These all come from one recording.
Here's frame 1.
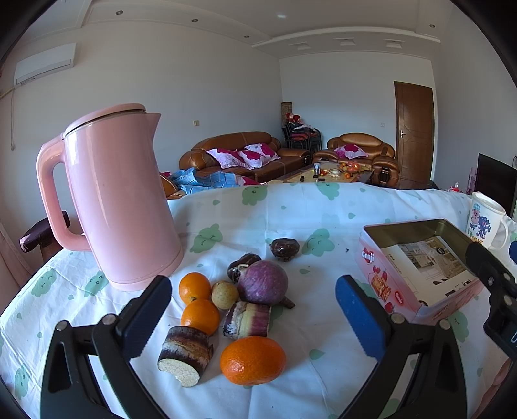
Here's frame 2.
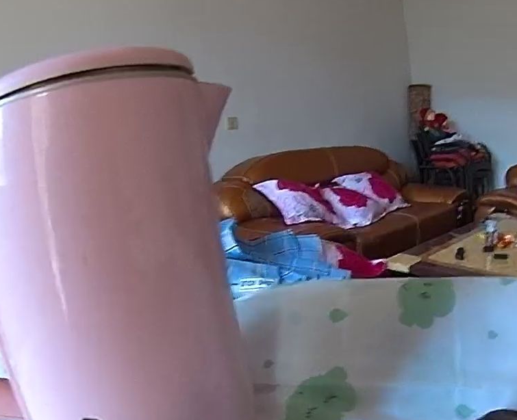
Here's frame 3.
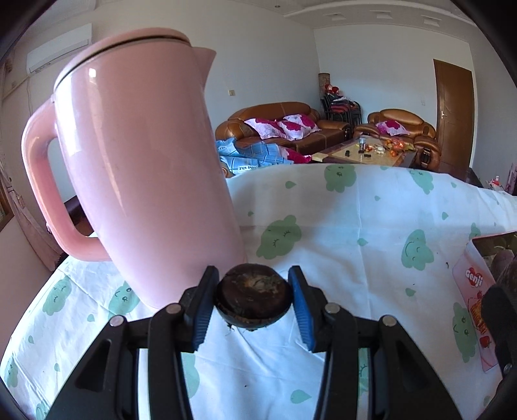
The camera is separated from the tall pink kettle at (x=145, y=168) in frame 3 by 10 cm.
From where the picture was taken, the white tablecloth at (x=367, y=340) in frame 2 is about 28 cm away.
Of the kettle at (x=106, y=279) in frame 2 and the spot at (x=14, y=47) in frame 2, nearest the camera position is the kettle at (x=106, y=279) in frame 2.
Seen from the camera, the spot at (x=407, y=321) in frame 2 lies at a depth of 29 cm.
